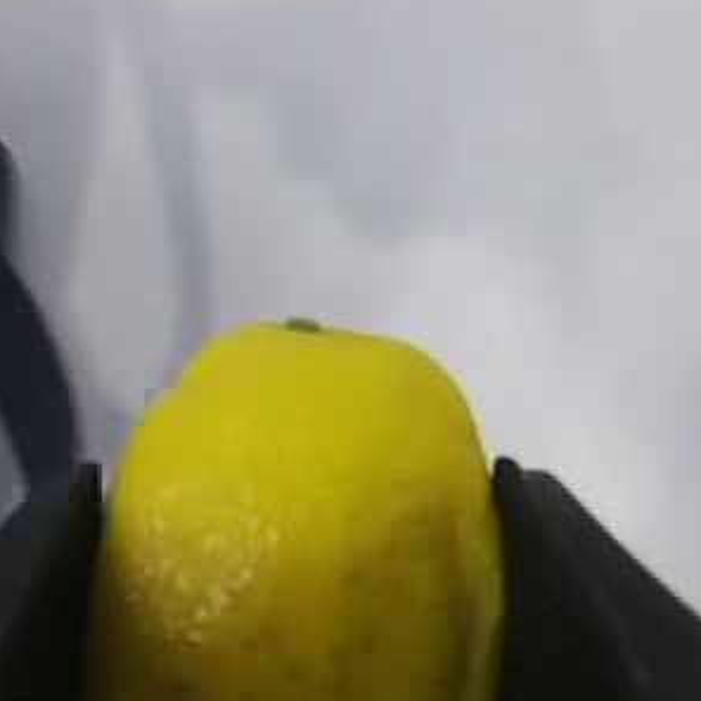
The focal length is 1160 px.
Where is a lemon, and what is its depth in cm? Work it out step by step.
Pixel: (299, 609)
Endpoints: (93, 619), (500, 619)
Size in the image = 500 − 93 = 407 px
Actual size ≈ 3.7 cm
Depth = focal length × actual size ÷ size in the image = 1160 × 3.7 ÷ 407 = 10.5 cm
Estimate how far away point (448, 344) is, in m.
0.322
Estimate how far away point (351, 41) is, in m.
0.346
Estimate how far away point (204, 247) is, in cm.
33.6
